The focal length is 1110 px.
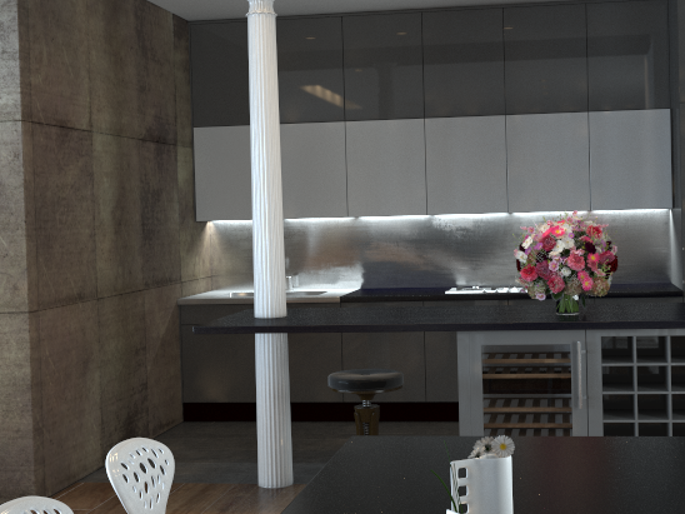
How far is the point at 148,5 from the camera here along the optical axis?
303 inches

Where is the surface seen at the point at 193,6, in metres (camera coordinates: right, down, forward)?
(-1.06, -1.78, 7.94)

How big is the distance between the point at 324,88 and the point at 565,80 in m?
1.79

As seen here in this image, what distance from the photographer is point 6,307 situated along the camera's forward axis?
5965 mm

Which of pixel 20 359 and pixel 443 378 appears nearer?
pixel 20 359

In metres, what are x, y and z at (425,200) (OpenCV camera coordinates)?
(0.62, -0.42, 8.20)

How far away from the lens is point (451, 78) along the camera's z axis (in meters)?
8.12

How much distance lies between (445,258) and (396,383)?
125 inches

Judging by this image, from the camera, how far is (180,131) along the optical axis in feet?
27.2

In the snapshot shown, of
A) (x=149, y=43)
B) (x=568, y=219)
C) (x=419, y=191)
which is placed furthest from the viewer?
(x=419, y=191)

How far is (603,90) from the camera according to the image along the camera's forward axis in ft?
25.9

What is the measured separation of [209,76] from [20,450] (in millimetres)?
3526

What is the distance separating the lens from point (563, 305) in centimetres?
574

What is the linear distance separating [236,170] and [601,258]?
362 centimetres

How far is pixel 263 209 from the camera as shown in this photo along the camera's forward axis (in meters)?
6.10

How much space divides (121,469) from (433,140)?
534 cm

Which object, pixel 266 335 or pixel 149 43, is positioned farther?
pixel 149 43

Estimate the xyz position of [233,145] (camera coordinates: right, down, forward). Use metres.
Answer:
(-0.83, -0.85, 8.47)

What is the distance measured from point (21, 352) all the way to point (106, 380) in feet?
3.30

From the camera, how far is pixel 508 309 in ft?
20.2

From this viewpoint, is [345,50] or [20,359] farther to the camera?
[345,50]

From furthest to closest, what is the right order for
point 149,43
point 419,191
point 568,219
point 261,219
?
point 419,191 → point 149,43 → point 261,219 → point 568,219

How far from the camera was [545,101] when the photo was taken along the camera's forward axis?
7997 mm
